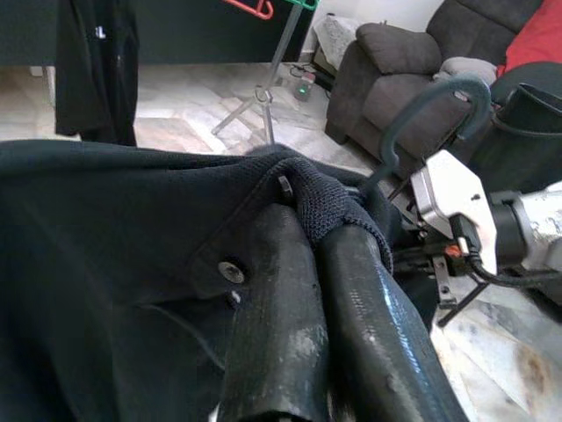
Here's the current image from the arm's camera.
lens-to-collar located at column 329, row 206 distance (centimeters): 8
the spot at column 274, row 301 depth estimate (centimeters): 6
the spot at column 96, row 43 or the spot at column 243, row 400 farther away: spot at column 96, row 43
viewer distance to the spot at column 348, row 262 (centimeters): 7
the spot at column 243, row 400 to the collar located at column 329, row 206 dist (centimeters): 4
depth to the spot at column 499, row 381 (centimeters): 96
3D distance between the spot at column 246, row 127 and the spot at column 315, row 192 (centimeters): 138
